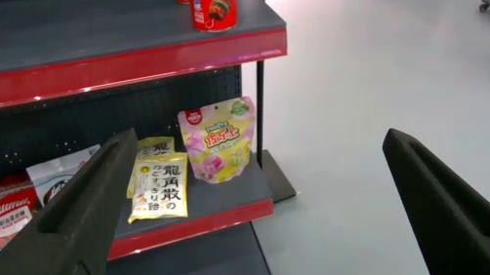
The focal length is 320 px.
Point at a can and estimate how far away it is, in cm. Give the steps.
Location: (208, 6)
Edges: (191, 3), (236, 3)
Apparent span = 236 - 191 = 45 px
Physical span ≈ 6.2 cm
Depth = focal length * physical span / apparent span = 320 * 6.2 / 45 = 44.1 cm
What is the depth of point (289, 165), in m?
1.666
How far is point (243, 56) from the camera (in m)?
0.471
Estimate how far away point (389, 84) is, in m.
2.146
